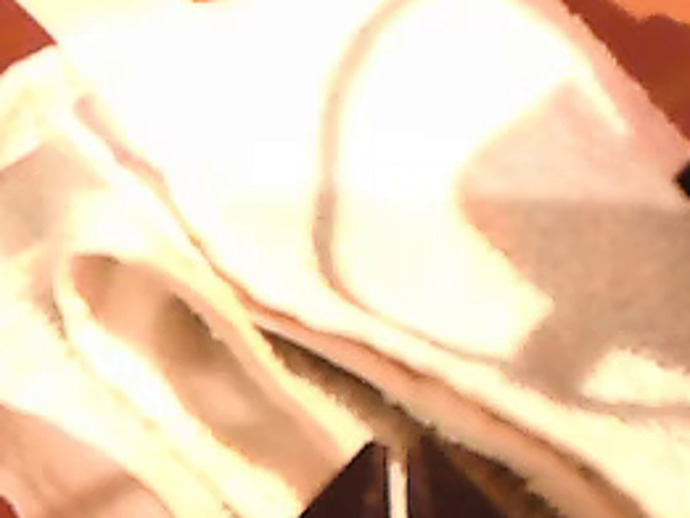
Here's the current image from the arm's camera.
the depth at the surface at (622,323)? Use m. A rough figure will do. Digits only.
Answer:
0.19
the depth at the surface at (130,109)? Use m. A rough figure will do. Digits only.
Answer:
0.17
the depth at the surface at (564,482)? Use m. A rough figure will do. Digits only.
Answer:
0.16
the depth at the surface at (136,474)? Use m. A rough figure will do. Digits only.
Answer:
0.14
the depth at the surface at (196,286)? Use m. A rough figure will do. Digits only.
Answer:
0.15
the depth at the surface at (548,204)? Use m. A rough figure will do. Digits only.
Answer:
0.19
